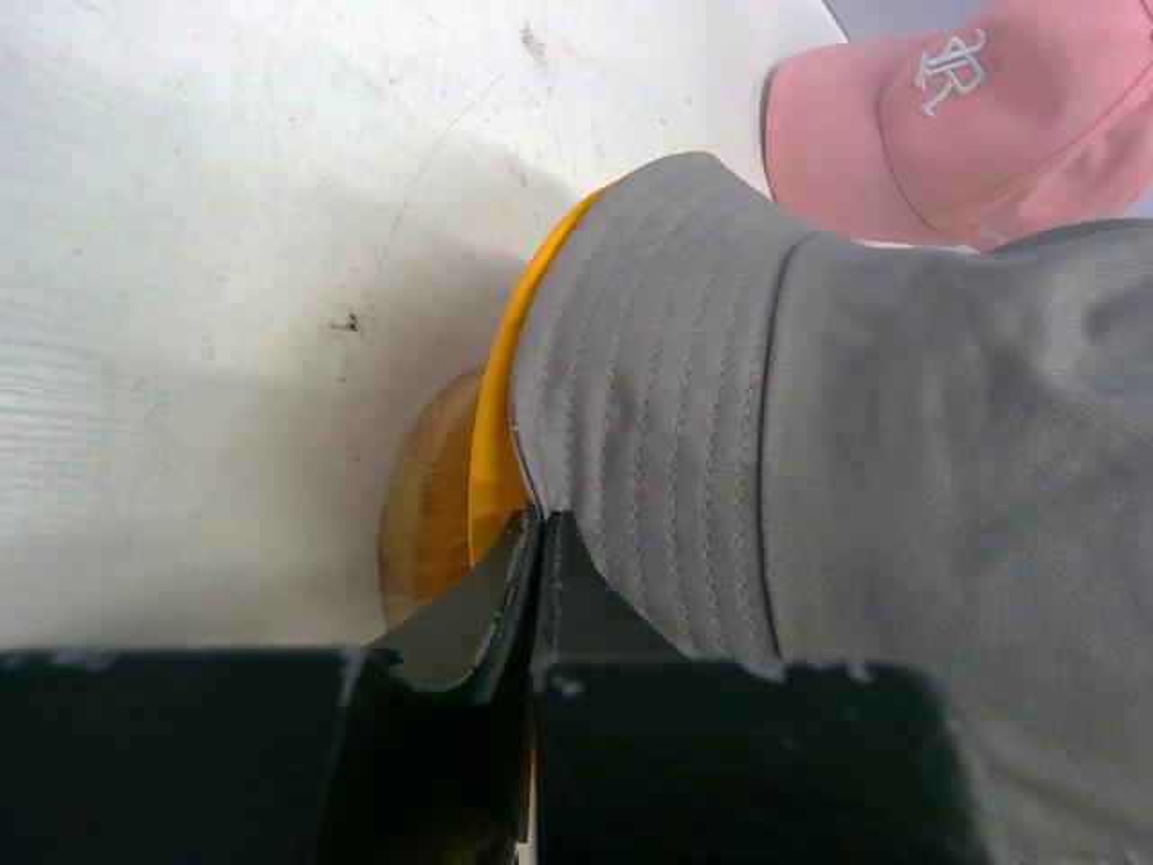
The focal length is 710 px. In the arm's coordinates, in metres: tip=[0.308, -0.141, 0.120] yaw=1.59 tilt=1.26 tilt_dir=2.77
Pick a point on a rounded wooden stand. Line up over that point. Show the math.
Rounded wooden stand: at (426, 505)
Spot straight below the gripper: (294, 533)
Gap right in the picture ~ 0.031 m
Gap up in the picture ~ 0.010 m
Picture right, in the arm's axes = (cos(yaw), sin(yaw)) = (cos(1.59), sin(1.59)) = (-0.019, 1.000)
Picture up, in the arm's axes = (-sin(yaw), cos(yaw)) = (-1.000, -0.019)
Move = gap right * picture right + gap up * picture up = 0.031 * (-0.019, 1.000) + 0.010 * (-1.000, -0.019) = (-0.011, 0.031) m
Target = tip + move = (0.308, -0.141) + (-0.011, 0.031) = (0.297, -0.110) m
Distance to move = sqrt((-0.011)**2 + 0.031**2) = 0.033 m
Lined up to begin with (within 0.02 m)? 0.033 >= 0.02, so no
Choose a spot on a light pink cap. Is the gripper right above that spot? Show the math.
Light pink cap: at (982, 134)
Spot straight below the gripper: (294, 533)
Gap right in the picture ~ 0.354 m
Gap up in the picture ~ 0.262 m
Picture right, in the arm's axes = (cos(yaw), sin(yaw)) = (cos(1.59), sin(1.59)) = (-0.019, 1.000)
Picture up, in the arm's axes = (-sin(yaw), cos(yaw)) = (-1.000, -0.019)
Move = gap right * picture right + gap up * picture up = 0.354 * (-0.019, 1.000) + 0.262 * (-1.000, -0.019) = (-0.269, 0.349) m
Target = tip + move = (0.308, -0.141) + (-0.269, 0.349) = (0.039, 0.208) m
Distance to move = sqrt((-0.269)**2 + 0.349**2) = 0.441 m
Lined up (within 0.02 m)? 0.441 >= 0.02, so no
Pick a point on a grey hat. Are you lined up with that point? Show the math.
Grey hat: at (822, 446)
Spot straight below the gripper: (294, 533)
Gap right in the picture ~ 0.024 m
Gap up in the picture ~ 0.015 m
Picture right, in the arm's axes = (cos(yaw), sin(yaw)) = (cos(1.59), sin(1.59)) = (-0.019, 1.000)
Picture up, in the arm's axes = (-sin(yaw), cos(yaw)) = (-1.000, -0.019)
Move = gap right * picture right + gap up * picture up = 0.024 * (-0.019, 1.000) + 0.015 * (-1.000, -0.019) = (-0.015, 0.024) m
Target = tip + move = (0.308, -0.141) + (-0.015, 0.024) = (0.293, -0.117) m
Distance to move = sqrt((-0.015)**2 + 0.024**2) = 0.028 m
Lined up (within 0.02 m)? 0.028 >= 0.02, so no
